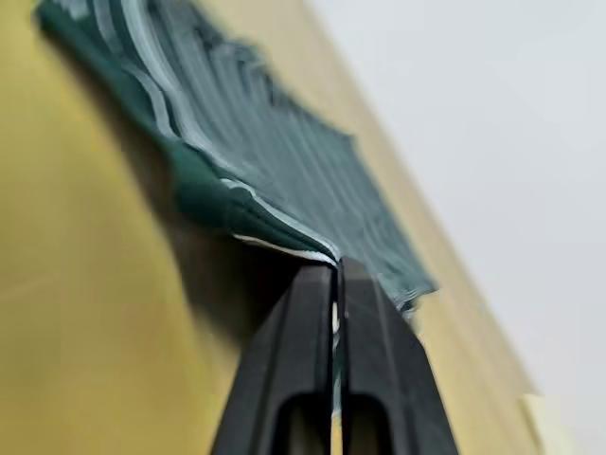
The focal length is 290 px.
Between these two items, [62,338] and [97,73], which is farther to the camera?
[97,73]

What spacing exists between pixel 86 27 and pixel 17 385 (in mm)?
169

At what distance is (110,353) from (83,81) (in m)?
0.12

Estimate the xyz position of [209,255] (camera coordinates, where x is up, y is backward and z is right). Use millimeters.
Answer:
(-6, -139, -47)

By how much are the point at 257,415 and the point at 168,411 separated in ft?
0.24

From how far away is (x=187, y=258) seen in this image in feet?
0.43

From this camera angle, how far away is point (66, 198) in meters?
0.11

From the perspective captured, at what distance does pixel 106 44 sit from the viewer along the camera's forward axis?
15.2 cm

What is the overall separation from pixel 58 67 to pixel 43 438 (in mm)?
148

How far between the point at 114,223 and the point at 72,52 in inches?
3.66

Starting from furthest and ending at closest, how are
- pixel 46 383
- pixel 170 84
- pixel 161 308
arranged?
pixel 170 84
pixel 161 308
pixel 46 383

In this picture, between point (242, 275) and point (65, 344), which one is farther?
point (242, 275)

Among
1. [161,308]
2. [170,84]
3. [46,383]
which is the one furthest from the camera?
[170,84]

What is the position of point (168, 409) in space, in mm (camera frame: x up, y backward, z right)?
(-60, -104, -50)

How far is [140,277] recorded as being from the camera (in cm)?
11.4

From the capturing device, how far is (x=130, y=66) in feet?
0.51

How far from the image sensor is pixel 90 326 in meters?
0.10

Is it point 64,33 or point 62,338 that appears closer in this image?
point 62,338

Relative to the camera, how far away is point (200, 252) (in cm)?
13.7

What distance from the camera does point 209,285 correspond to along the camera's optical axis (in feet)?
0.44

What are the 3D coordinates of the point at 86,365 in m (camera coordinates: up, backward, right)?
(-0.040, -0.095, -0.072)

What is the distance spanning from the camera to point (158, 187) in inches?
5.43

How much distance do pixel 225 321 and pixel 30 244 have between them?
0.07 meters
